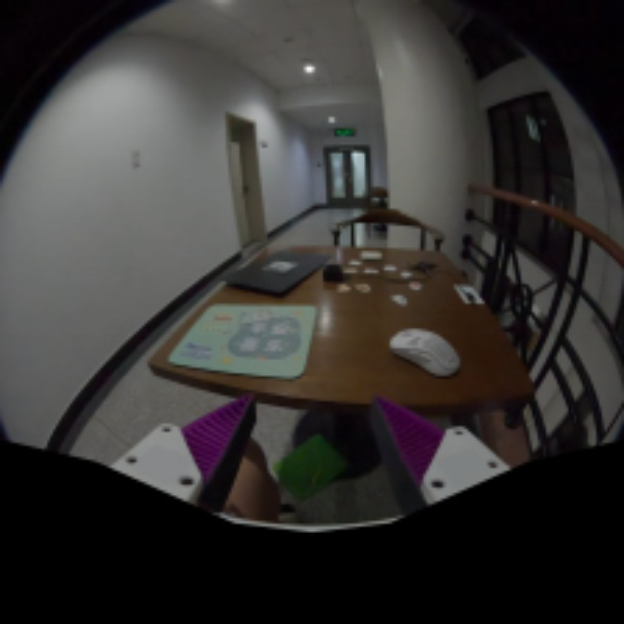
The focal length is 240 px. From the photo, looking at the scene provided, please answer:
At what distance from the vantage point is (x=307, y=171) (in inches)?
230.83

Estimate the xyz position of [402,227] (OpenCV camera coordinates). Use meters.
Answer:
(0.737, -0.689, 1.821)

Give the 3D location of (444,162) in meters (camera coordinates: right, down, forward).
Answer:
(0.905, -1.017, 1.253)

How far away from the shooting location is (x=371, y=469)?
848 millimetres

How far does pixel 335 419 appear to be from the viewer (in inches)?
38.89

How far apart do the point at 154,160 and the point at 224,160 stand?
47.17 inches

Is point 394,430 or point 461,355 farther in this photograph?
point 461,355

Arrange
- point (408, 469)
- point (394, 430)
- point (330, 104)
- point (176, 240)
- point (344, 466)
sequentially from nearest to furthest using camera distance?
point (408, 469) < point (394, 430) < point (344, 466) < point (176, 240) < point (330, 104)

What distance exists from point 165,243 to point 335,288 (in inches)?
76.81

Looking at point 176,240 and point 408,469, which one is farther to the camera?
point 176,240

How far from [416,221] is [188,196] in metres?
2.10

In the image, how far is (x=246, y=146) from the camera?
312.7 cm

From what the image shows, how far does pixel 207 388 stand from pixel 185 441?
1.040 feet

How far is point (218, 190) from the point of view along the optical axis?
2.52 metres

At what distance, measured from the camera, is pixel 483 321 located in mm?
439

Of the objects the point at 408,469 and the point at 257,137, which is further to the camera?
the point at 257,137

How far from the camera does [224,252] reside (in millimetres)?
2858

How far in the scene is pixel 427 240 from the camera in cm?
165.6

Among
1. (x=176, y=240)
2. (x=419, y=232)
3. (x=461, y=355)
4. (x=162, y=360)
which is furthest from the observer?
(x=176, y=240)

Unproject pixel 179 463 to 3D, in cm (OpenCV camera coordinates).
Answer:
(-5.1, 5.9, 6.9)

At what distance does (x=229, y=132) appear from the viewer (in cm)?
244.3

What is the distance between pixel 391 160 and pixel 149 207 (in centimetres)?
203.8

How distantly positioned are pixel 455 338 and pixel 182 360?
51.2 cm
